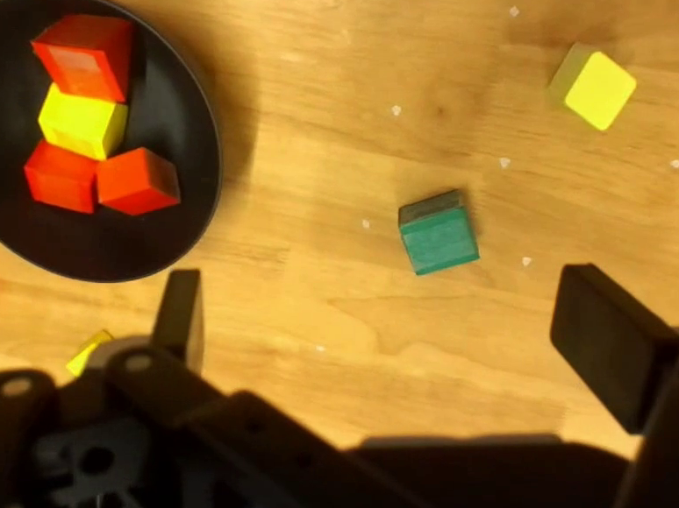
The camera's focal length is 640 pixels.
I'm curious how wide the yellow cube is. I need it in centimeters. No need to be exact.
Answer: Approximately 4 cm.
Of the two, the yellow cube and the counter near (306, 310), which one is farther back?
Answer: Looks like the counter.
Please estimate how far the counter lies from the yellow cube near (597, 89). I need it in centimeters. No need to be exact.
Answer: roughly 23 cm
